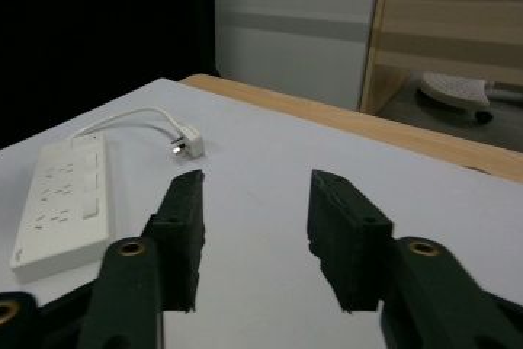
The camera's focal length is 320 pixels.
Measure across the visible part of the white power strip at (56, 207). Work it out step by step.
Physical size ≈ 9.1 cm
Endpoints: (25, 210), (109, 203)
Size in pixels = √((109 − 25)² + (210 − 203)²) = 84 px
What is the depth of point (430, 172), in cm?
34.3
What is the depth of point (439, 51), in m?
1.179
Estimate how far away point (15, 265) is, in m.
0.271
